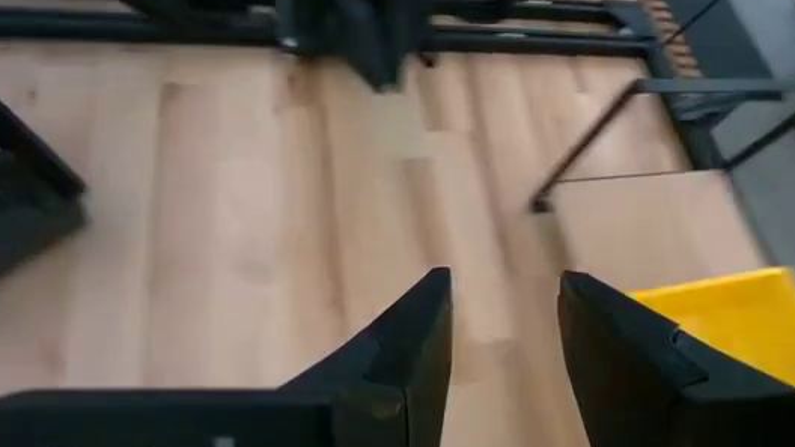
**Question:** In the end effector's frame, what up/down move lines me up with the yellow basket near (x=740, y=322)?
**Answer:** Down 17.0 cm.

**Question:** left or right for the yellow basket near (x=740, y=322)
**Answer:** Right.

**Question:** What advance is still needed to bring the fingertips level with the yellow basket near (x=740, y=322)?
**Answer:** 23.0 cm.

